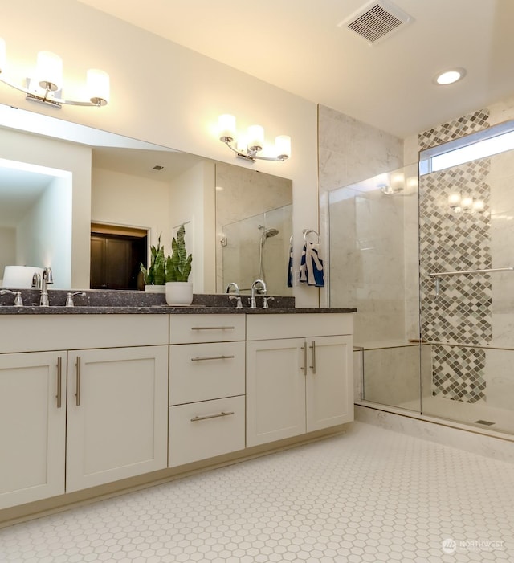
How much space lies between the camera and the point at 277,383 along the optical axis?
2.14m

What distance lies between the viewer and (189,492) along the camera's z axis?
1.75 meters

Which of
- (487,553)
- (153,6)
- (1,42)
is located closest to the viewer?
(487,553)

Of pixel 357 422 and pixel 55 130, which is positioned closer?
pixel 55 130

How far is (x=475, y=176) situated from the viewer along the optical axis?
304 cm

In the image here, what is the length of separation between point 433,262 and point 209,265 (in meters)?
1.79

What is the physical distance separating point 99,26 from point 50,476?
7.12 ft

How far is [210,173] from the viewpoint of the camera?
2537 millimetres

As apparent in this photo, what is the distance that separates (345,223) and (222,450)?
6.63 ft

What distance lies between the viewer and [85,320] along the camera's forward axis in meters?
1.57

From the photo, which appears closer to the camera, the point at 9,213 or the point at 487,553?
the point at 487,553

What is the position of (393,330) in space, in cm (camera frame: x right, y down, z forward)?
(113, 40, 335)

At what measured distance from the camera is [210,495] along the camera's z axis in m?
1.73

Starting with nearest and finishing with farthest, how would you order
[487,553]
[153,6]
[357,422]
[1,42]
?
1. [487,553]
2. [1,42]
3. [153,6]
4. [357,422]

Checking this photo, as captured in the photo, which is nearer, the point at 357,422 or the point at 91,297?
the point at 91,297

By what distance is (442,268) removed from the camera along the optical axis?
311 centimetres

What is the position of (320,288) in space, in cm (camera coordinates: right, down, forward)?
(49, 6, 310)

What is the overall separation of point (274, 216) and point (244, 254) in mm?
402

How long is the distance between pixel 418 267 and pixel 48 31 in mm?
2769

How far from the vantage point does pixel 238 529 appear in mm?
1454

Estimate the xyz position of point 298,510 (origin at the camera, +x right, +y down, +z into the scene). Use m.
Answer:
(0.16, 0.90, 1.59)

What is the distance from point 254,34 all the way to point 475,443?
2615 mm

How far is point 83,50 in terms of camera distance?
2.09 m
